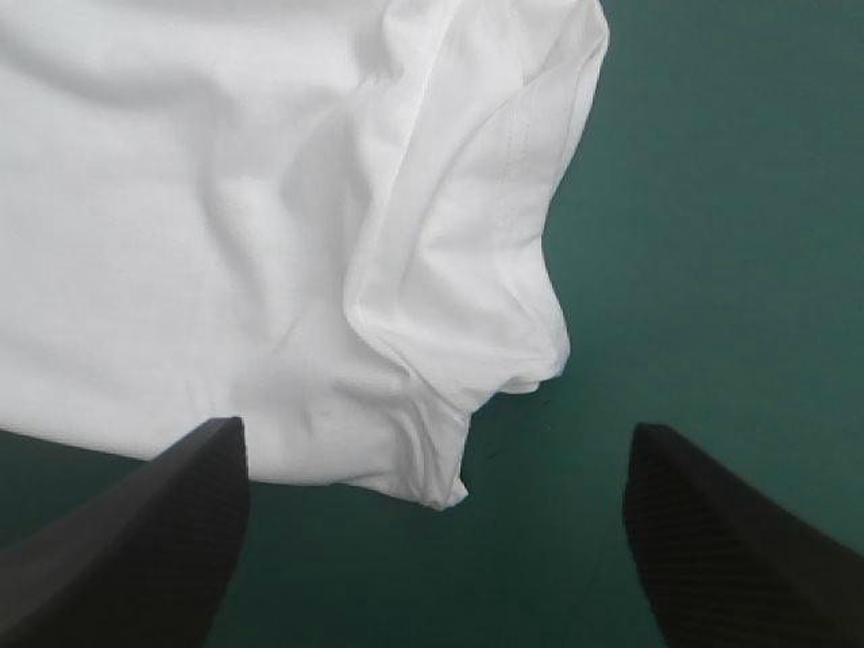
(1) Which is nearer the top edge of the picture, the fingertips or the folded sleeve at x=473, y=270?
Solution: The folded sleeve at x=473, y=270 is closer to the top edge than the fingertips.
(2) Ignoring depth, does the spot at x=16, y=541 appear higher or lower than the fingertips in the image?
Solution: In the image, the spot at x=16, y=541 appears lower than the fingertips.
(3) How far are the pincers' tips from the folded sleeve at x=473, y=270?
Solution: I'd put it at 6.1 in.
